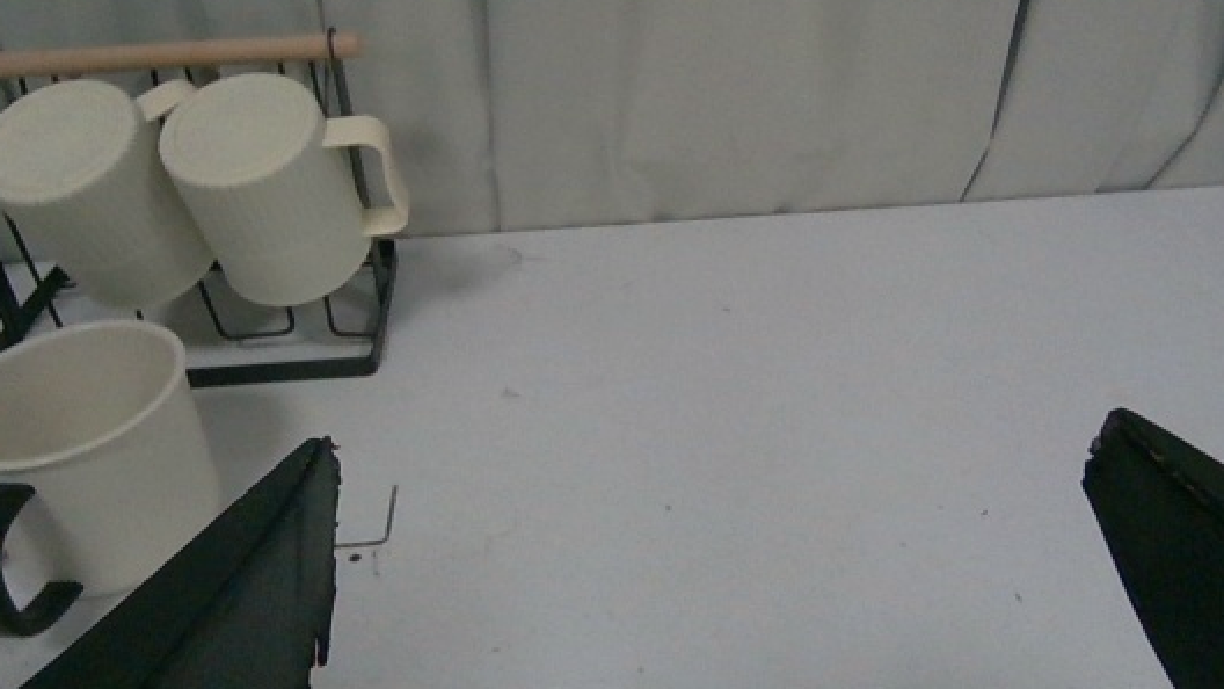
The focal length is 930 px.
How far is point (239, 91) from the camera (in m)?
0.447
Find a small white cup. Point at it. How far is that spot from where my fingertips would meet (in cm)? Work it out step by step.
Where the fingertips would meet: pixel (673, 443), depth ≈ 10.0 cm
Small white cup: pixel (68, 161), depth ≈ 42.3 cm
Ahead = object depth − fingertip depth = 42.3 − 10.0 = 32.3 cm
Right of the fingertips ≈ -25.4 cm
Down from the fingertips ≈ -5.7 cm
Straight-line distance = √(ahead² + right² + down²) = √(32.3² + (-25.4)² + (-5.7)²) = 41.5 cm
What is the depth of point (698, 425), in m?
0.488
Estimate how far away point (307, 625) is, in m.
0.085
